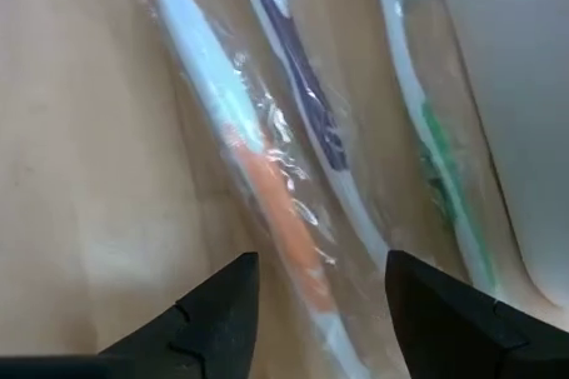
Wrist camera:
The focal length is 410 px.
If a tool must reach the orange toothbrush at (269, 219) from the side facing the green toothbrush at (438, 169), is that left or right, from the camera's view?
right
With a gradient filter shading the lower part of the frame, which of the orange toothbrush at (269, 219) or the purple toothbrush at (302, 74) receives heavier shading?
the orange toothbrush
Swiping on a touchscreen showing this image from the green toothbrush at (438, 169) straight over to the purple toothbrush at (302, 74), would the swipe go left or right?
left
